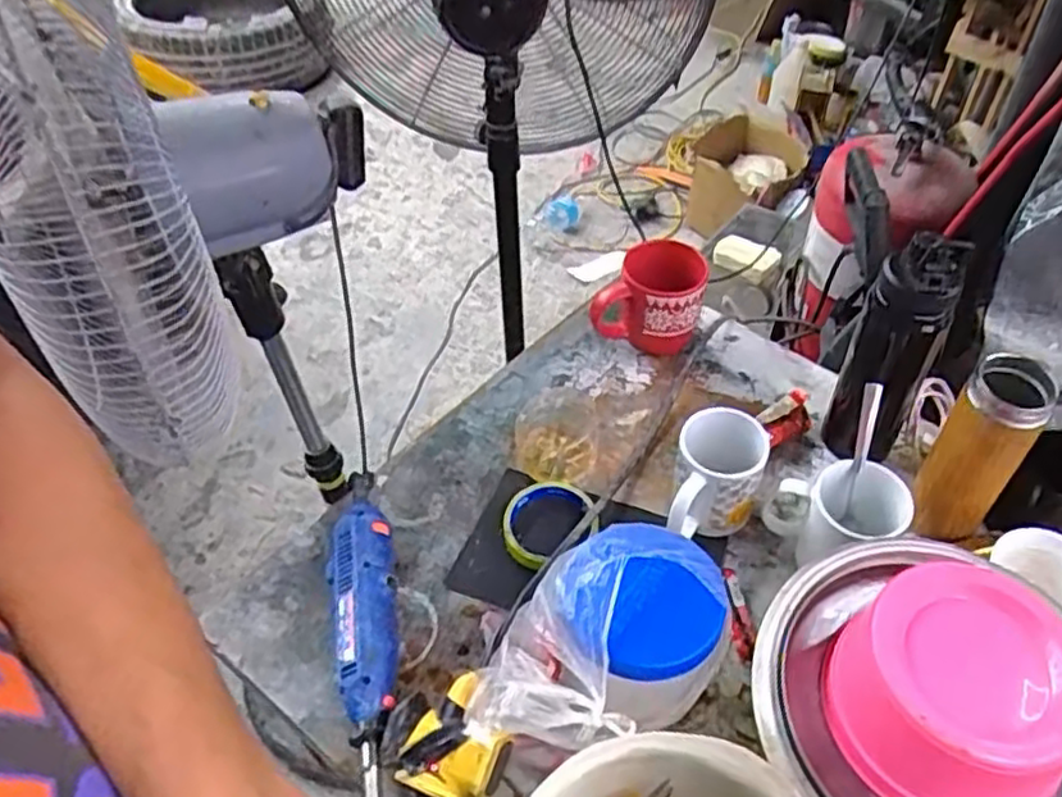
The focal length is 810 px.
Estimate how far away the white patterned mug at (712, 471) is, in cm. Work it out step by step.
Edges: (718, 406), (718, 537)
Real size ≈ 12.0 cm
Apparent size = 537 - 406 = 131 px
Distance from the camera = focal length · real size / apparent size = 810 · 12.0 / 131 = 74.2 cm
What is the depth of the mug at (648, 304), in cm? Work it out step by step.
Edges: (678, 240), (636, 348)
Real size ≈ 12.9 cm
Apparent size = √((678 - 636)² + (348 - 240)²) = 116 px
Distance from the camera = focal length · real size / apparent size = 810 · 12.9 / 116 = 90.1 cm
